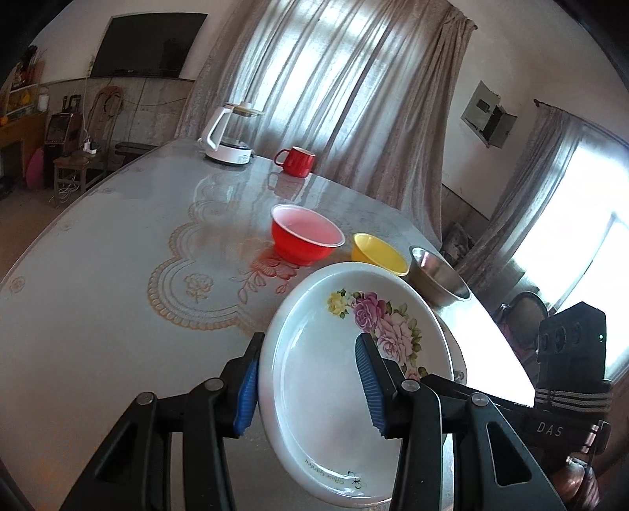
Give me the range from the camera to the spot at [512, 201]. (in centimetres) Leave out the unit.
166.5
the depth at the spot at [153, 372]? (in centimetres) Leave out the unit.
14.4
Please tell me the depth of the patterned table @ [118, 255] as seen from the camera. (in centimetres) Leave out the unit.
20.5
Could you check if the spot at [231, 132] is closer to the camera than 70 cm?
Nope
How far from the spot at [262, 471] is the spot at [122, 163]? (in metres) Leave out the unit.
2.100
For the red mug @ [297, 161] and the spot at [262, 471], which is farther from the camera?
red mug @ [297, 161]
